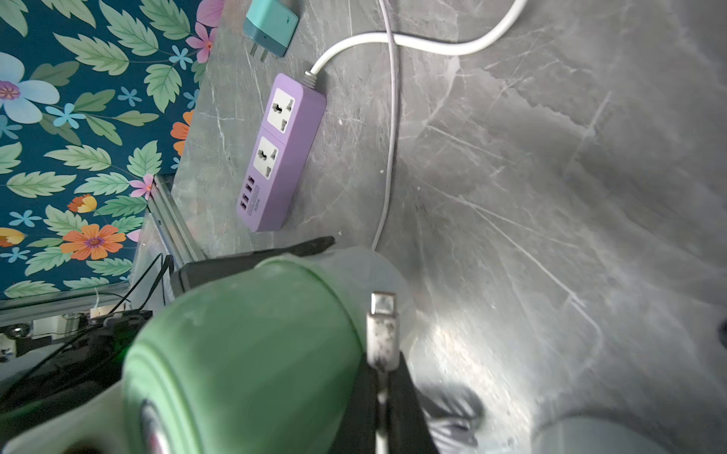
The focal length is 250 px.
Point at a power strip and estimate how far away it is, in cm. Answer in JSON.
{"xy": [296, 104], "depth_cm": 24.5}
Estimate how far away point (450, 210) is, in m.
0.196
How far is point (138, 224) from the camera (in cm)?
56.3
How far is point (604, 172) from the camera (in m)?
0.147
